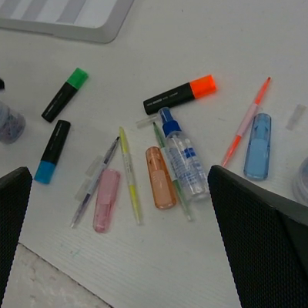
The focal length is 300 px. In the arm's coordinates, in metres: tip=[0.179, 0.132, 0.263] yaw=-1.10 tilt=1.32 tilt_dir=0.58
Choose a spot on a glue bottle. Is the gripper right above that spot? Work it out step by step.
Glue bottle: at (184, 158)
Spot straight below the gripper: (202, 223)
Gap right in the image ≈ -0.010 m
Gap up in the image ≈ 0.075 m
Image right, in the arm's axes = (cos(yaw), sin(yaw)) = (cos(-1.10), sin(-1.10)) = (0.454, -0.891)
Image up, in the arm's axes = (-sin(yaw), cos(yaw)) = (0.891, 0.454)
Move = gap right × image right + gap up × image up = -0.010 × (0.454, -0.891) + 0.075 × (0.891, 0.454) = (0.062, 0.043) m
New position = tip + move = (0.179, 0.132) + (0.062, 0.043) = (0.241, 0.175) m
Distance to move = √(0.062² + 0.043²) = 0.075 m
Lined up (within 0.02 m)? 0.075 ≥ 0.02, so no
